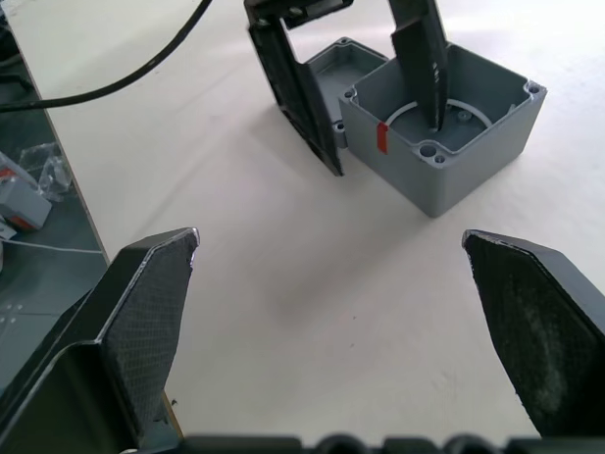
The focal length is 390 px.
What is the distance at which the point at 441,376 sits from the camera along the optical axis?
0.517 feet

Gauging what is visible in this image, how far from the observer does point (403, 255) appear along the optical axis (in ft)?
0.63

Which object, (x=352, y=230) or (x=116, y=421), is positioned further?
(x=352, y=230)

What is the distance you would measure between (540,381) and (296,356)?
11.8cm

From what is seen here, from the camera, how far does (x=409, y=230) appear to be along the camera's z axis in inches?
7.81

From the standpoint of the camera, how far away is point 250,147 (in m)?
0.26

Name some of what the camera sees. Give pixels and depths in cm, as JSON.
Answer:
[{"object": "box", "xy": [459, 173], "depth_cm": 17.7}]

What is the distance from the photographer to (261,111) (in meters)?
0.28

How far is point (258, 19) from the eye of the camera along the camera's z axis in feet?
0.60

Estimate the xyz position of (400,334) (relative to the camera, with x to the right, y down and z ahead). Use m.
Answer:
(0.043, 0.048, 0.171)

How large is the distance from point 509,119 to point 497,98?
3.3 centimetres

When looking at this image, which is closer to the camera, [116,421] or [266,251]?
[116,421]

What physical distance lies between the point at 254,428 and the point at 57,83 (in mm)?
376

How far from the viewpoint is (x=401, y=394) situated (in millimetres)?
157

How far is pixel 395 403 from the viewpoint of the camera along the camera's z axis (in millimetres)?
156

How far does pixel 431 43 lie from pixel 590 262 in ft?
0.40

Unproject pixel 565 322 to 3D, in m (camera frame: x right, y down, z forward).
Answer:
(0.045, 0.016, 0.066)

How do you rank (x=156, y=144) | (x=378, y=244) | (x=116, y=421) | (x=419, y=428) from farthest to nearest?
(x=156, y=144), (x=378, y=244), (x=419, y=428), (x=116, y=421)
